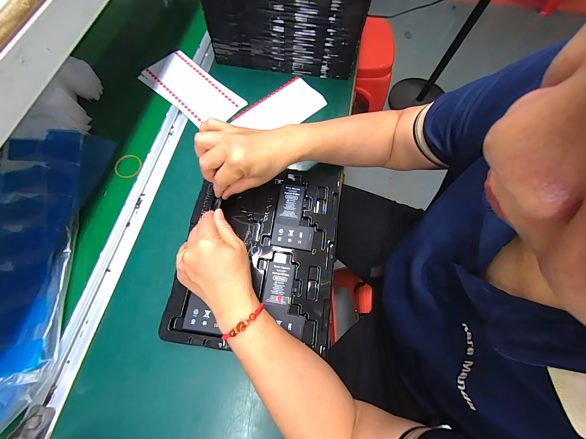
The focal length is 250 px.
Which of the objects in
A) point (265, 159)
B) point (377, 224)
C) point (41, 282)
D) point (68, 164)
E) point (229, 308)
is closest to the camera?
point (229, 308)

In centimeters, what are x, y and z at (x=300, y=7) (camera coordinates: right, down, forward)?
(1.3, -34.4, 40.0)

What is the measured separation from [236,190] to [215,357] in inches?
8.72

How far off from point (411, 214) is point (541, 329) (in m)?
0.419

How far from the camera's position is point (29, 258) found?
0.346 metres

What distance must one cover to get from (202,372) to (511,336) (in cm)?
32.5

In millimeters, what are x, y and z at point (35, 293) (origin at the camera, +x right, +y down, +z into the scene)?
(-348, 101, 334)

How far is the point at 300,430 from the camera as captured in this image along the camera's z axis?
25.8 cm

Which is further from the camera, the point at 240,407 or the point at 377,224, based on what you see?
the point at 377,224

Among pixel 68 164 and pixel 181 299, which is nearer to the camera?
pixel 181 299

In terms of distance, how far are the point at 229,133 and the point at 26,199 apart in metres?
0.340

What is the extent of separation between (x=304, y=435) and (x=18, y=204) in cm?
50.4

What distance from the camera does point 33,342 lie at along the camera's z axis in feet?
1.020

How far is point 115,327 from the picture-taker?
13.50 inches

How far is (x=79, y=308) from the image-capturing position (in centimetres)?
34.9

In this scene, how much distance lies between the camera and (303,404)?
26.1 cm

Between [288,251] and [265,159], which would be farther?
[288,251]

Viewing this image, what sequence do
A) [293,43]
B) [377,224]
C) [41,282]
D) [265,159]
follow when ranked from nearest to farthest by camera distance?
[265,159] → [41,282] → [293,43] → [377,224]

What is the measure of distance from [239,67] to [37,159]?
384 mm

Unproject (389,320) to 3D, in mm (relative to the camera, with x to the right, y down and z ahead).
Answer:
(144, 150, 368)

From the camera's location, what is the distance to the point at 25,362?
0.981 ft

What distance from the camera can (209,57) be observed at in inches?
20.76

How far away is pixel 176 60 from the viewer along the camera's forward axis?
1.679 ft
